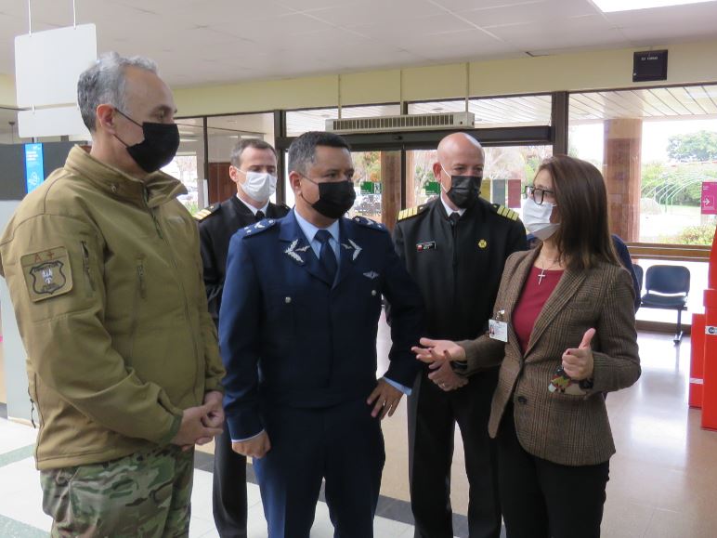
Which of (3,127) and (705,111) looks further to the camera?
(3,127)

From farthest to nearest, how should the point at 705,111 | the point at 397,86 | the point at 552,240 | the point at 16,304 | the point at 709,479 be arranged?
the point at 397,86 > the point at 705,111 > the point at 709,479 > the point at 552,240 > the point at 16,304

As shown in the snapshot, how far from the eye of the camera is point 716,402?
13.8 feet

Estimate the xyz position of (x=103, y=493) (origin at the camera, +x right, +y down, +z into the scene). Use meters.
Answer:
(-0.59, 0.52, 1.45)

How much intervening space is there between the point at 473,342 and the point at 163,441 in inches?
42.2

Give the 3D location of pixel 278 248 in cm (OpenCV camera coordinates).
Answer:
(-25, -6, 197)

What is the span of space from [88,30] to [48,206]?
274 centimetres

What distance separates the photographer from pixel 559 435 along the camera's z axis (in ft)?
5.87

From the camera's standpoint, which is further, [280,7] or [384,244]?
[280,7]

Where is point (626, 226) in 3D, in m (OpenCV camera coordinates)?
(3.29, -0.52, 7.64)

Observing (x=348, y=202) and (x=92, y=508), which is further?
(x=348, y=202)

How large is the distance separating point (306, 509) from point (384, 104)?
742cm

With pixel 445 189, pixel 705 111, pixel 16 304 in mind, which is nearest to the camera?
pixel 16 304

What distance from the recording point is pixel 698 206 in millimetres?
7180

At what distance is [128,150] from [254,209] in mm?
1431

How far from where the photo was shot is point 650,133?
744 cm

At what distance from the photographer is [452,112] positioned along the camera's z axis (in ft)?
26.4

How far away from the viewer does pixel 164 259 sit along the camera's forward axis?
159 cm

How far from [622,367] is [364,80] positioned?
7.53m

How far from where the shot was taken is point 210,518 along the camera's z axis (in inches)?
119

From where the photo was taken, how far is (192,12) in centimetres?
569

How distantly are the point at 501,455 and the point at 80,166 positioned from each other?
1.47 m

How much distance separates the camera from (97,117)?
5.15 ft
